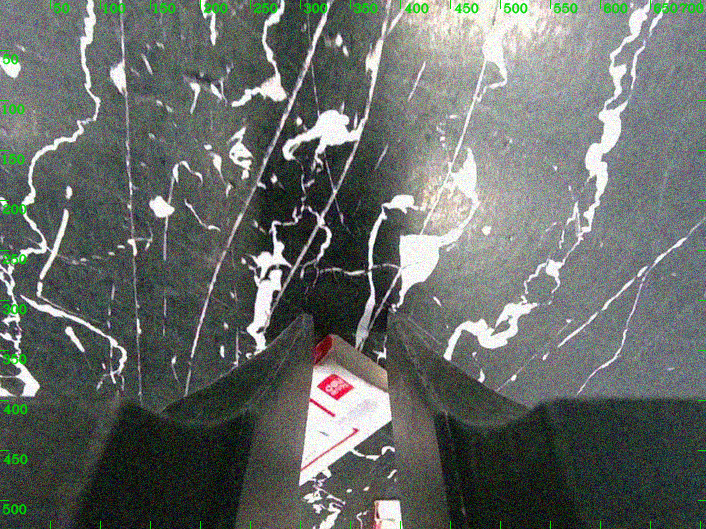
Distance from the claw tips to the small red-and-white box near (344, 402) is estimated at 2.9 cm.
